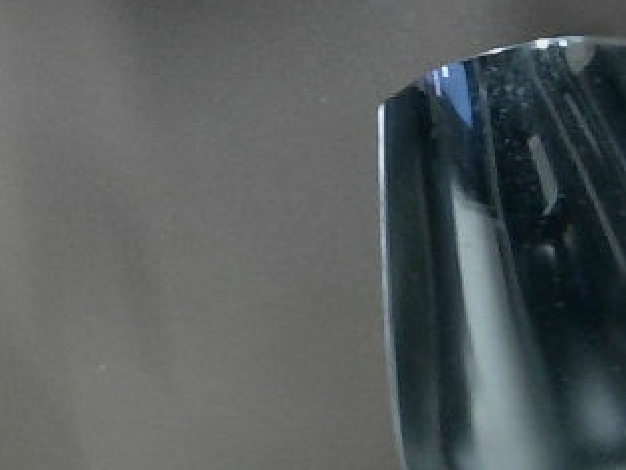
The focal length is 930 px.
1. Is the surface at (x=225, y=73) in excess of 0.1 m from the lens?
yes
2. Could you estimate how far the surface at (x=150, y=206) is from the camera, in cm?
27 cm
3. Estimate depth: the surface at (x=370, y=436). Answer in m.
0.27 m
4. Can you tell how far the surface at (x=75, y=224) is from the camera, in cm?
28 cm
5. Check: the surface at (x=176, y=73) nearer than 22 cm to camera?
no
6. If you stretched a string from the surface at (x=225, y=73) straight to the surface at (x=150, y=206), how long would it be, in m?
0.04 m
